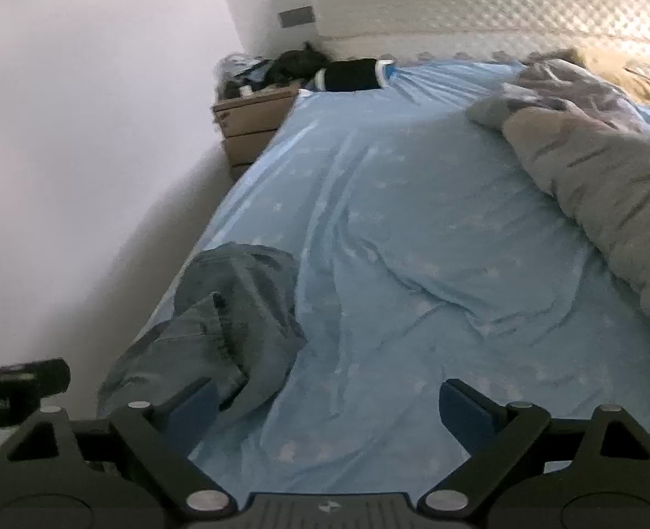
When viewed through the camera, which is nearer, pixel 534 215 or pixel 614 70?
pixel 534 215

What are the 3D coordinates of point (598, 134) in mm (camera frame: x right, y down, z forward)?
(513, -253, 612)

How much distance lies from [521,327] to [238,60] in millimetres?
1704

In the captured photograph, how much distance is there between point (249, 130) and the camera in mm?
1708

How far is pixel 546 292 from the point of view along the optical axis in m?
0.614

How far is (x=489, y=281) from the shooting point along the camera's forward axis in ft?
2.180

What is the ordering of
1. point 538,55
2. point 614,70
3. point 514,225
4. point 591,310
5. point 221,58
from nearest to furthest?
point 591,310
point 514,225
point 614,70
point 538,55
point 221,58

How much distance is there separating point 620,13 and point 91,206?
6.995 ft

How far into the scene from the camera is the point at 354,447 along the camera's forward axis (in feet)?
1.685

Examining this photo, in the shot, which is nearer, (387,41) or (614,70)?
(614,70)

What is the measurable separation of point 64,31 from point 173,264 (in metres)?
0.969

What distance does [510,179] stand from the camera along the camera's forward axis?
2.815ft

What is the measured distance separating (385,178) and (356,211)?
0.144 meters

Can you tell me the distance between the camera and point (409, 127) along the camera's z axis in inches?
45.40

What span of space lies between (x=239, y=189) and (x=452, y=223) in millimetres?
585

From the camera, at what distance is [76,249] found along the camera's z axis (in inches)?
42.15

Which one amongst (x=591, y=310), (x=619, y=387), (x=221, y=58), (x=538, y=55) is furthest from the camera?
(x=221, y=58)

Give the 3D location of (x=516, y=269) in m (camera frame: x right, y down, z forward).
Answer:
(0.341, 0.005, 0.670)

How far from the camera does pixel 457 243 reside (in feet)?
2.468

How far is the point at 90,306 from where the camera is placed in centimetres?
112.4

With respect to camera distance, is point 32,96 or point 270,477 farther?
point 32,96

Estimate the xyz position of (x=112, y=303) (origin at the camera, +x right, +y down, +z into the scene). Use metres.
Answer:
(-0.706, 0.122, 1.215)

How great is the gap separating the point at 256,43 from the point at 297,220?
4.608ft
